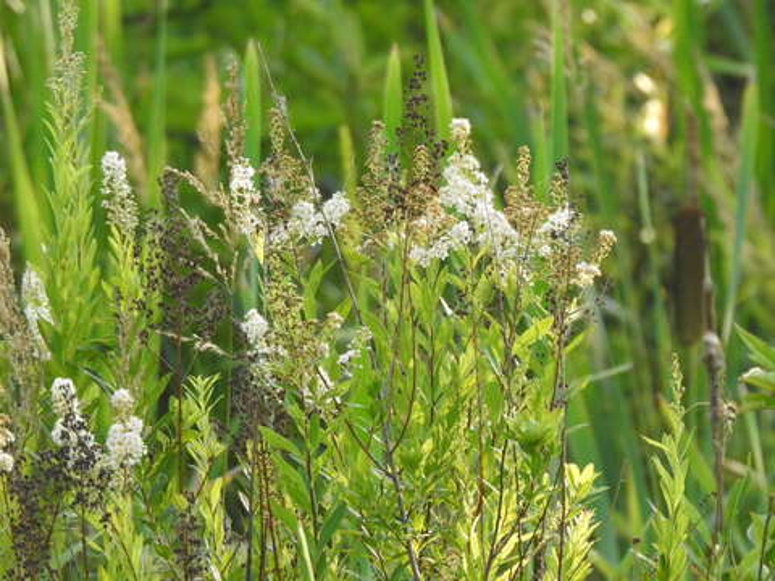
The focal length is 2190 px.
Question: I'd like the distance from the camera to the grass blade at (741, 199). Round it.
Answer: 283 cm

Question: Work out how far the narrow lance-shaped leaf at (393, 97) is from the clump of flowers at (465, 208). Round it.
Answer: 44 cm

Question: Which is at a greater distance from the camera, the green leaf at (252, 104) or the clump of flowers at (465, 208)?
Answer: The green leaf

